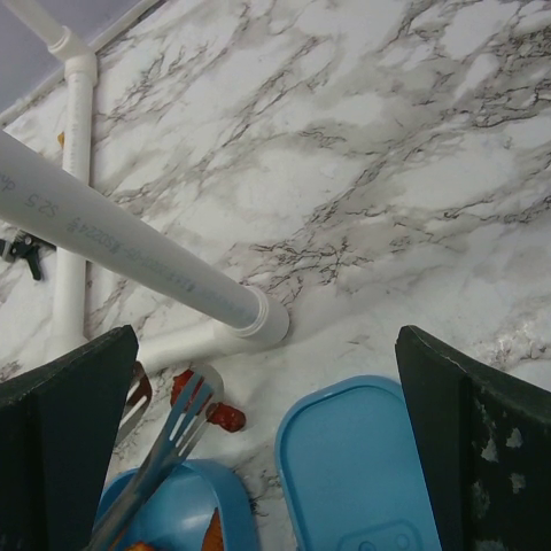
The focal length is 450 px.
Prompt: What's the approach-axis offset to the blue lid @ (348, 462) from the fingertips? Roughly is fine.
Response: 1 cm.

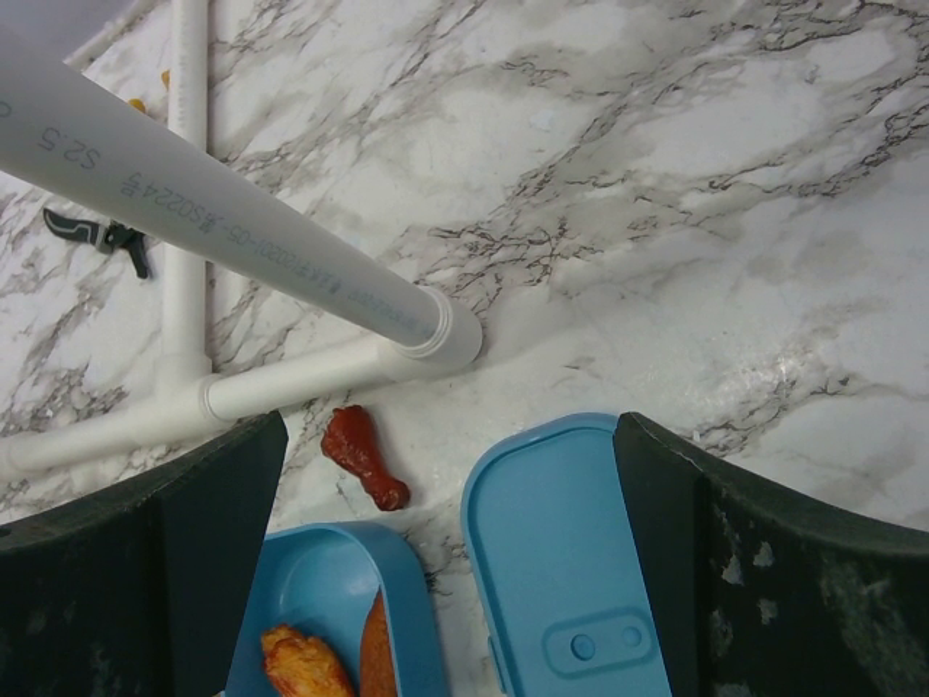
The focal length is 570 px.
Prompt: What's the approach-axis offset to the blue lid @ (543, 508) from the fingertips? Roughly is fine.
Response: 3 cm.

